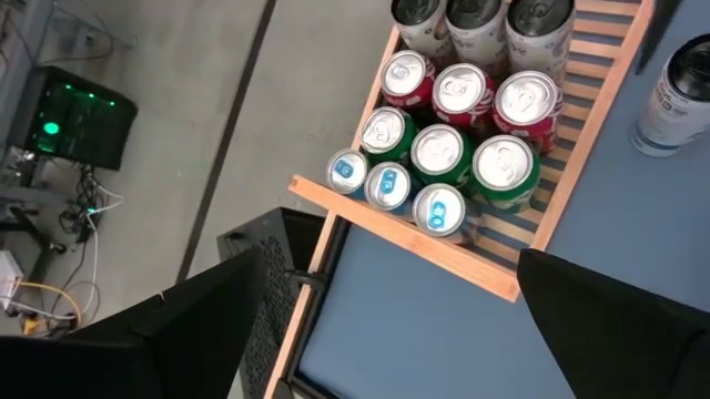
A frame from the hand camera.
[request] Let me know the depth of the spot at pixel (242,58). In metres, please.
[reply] 1.76
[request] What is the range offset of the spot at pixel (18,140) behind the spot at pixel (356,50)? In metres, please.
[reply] 0.28
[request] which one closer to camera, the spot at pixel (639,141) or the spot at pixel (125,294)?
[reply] spot at pixel (639,141)
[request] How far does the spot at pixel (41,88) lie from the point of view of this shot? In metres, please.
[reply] 1.73
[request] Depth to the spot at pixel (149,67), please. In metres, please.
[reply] 2.12
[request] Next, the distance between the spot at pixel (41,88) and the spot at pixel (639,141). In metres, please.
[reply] 2.34
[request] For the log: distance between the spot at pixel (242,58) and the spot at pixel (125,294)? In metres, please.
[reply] 1.35
